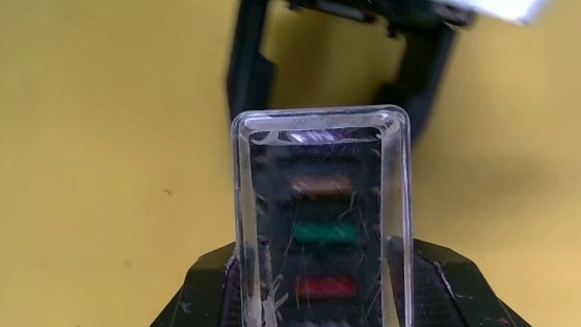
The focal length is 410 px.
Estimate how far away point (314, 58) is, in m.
0.17
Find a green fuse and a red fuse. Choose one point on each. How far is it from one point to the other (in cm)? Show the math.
Green fuse: pixel (336, 231), depth: about 9.5 cm
Red fuse: pixel (340, 286), depth: about 9.5 cm
Gap in the image plane: about 1.3 cm
Depth gap = 9.5 - 9.5 = 0.0 cm
Straight-line distance = sqrt(gap in the image plane^2 + depth gap^2) = sqrt(1.3^2 + 0.0^2) = 1.3 cm
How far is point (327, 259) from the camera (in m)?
0.10
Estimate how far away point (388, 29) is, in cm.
15.5
